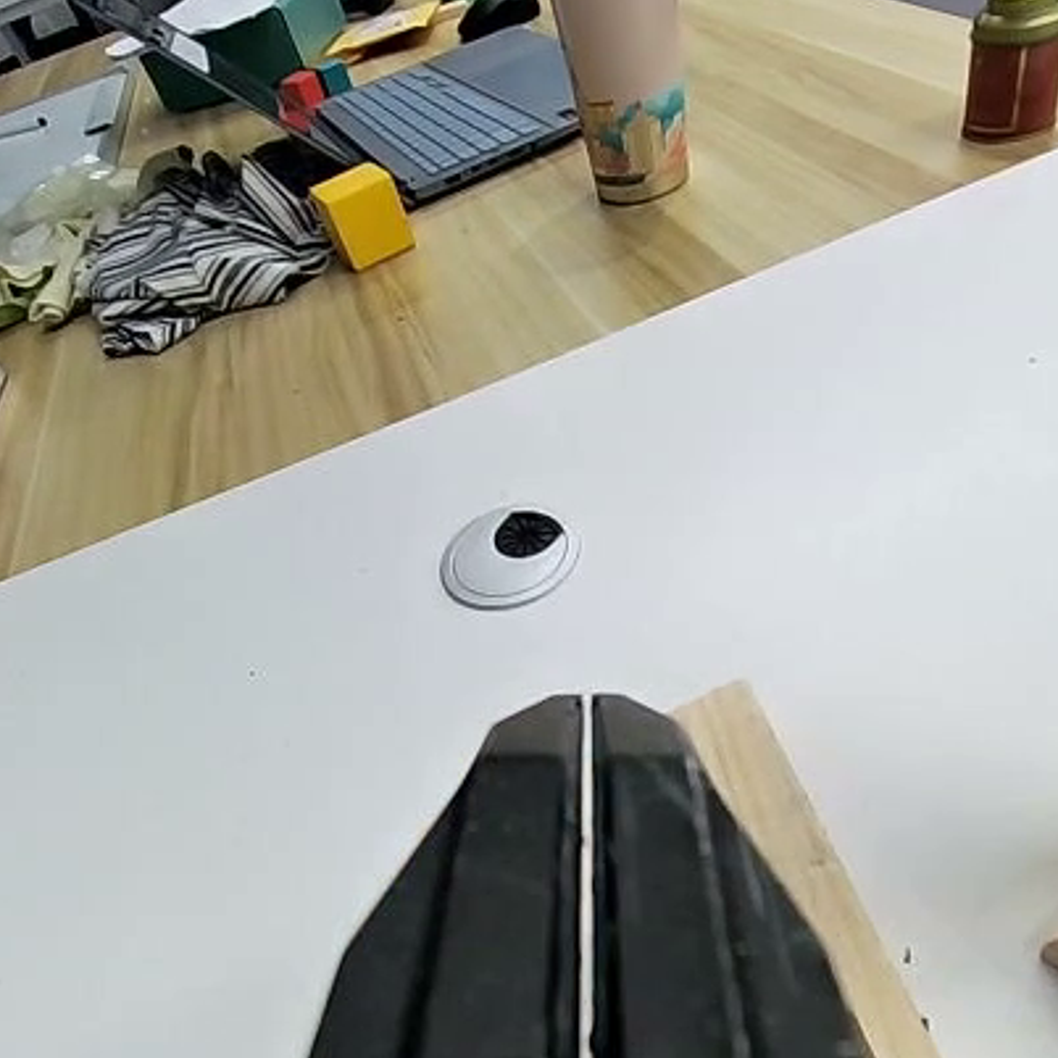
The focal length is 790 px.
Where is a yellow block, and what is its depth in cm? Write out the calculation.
Location: (359, 203)
Endpoints: (329, 232), (399, 200)
Apparent size = sqrt((399 - 329)^2 + (232 - 200)^2) = 77 px
Actual size ≈ 5.2 cm
Depth = focal length * actual size / apparent size = 790 * 5.2 / 77 = 53.4 cm
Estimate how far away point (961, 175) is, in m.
0.46
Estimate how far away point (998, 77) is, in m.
0.46
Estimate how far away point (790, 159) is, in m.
0.52
